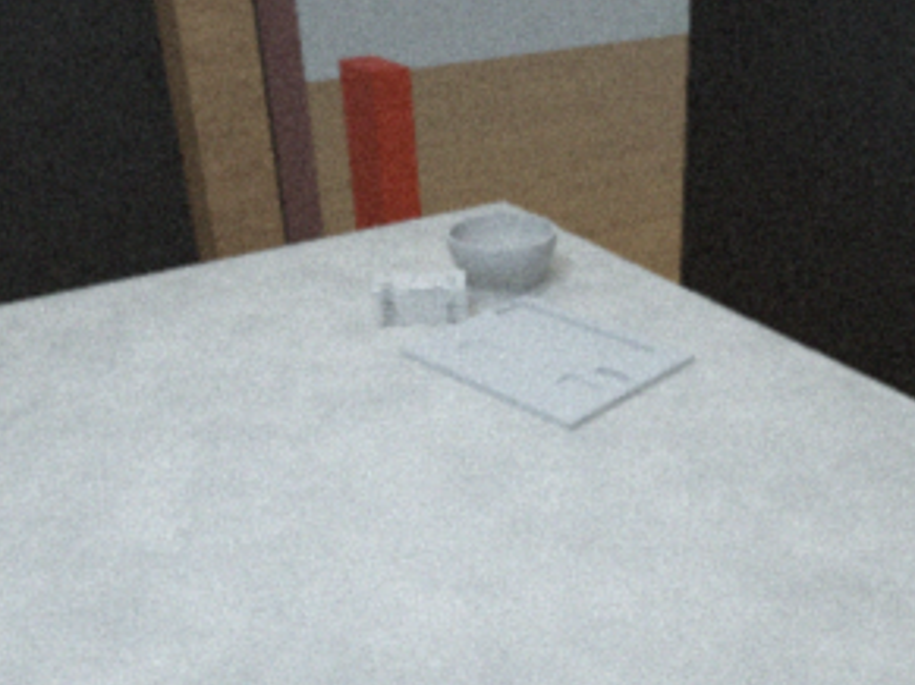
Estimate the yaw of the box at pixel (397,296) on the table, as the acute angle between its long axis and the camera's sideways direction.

2 deg

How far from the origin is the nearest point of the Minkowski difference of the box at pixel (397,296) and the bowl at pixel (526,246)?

17 millimeters

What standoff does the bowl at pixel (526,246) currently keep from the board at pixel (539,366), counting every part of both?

21 millimeters

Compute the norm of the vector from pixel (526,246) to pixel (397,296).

138 millimeters

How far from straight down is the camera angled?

65 deg

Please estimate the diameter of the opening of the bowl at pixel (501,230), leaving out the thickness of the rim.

106 millimeters

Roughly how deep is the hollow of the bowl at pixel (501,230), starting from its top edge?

52 millimeters

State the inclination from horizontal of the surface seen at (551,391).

1 deg

